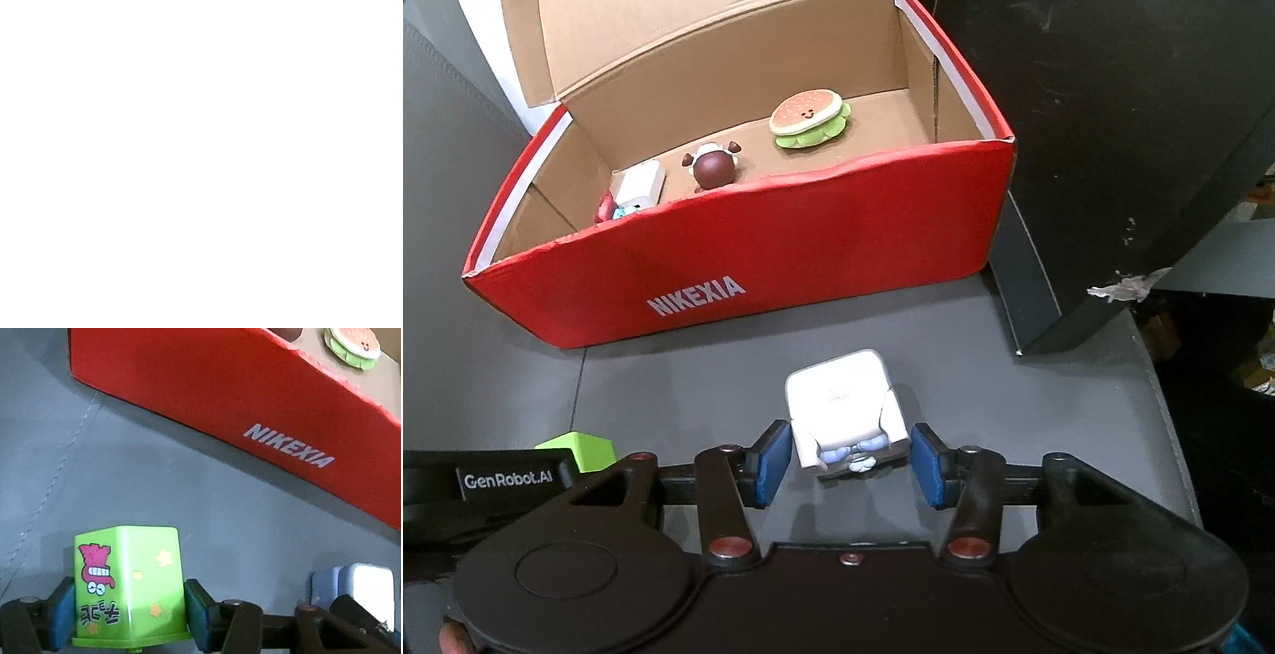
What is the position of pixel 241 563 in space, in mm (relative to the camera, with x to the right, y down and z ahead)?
(27, 45, 216)

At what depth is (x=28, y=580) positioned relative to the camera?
6.58 inches

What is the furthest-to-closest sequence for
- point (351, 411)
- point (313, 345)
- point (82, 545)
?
point (313, 345), point (351, 411), point (82, 545)

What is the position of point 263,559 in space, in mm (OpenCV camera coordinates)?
(42, 44, 223)

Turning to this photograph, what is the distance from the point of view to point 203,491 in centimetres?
22.2

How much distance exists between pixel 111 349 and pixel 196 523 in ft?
0.375

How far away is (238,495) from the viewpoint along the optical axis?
0.756 feet

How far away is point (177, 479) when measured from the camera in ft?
0.715

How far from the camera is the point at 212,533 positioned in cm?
21.6

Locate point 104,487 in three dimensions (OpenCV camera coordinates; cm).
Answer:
(-5.7, -0.2, 20.0)

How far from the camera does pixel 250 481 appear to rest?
236 mm

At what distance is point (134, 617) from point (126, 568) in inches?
0.73

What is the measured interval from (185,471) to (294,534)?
8.9cm

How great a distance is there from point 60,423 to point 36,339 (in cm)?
7.2

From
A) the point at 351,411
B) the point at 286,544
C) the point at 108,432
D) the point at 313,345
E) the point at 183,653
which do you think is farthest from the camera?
the point at 313,345

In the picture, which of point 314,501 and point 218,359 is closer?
point 218,359

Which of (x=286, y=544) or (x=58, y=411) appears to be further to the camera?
(x=286, y=544)

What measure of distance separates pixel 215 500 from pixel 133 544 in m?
0.100

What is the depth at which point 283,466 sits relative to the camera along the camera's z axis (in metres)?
0.239

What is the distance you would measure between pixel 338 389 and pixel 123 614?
133mm

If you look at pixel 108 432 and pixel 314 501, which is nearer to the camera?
pixel 108 432

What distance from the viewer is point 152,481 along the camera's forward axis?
212 mm

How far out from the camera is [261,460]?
0.802ft
